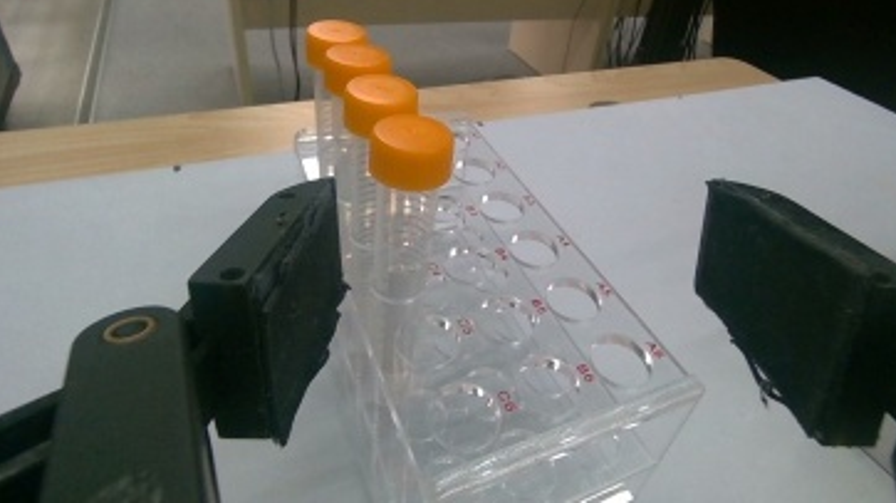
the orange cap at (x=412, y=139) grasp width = 0.02 metres
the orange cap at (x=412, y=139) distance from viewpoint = 0.13 metres
